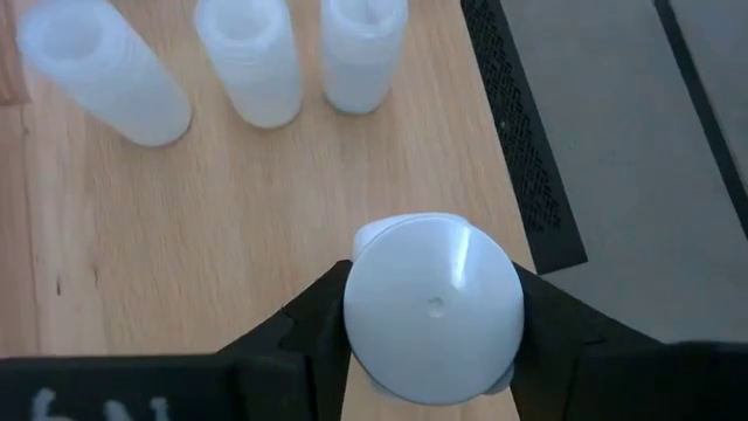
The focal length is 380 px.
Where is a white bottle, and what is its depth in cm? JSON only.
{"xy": [82, 45], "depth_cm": 11.9}
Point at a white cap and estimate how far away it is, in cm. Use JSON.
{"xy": [435, 309], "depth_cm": 8.0}
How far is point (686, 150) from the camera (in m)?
1.210
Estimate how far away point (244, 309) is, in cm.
16.5
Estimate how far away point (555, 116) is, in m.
1.176
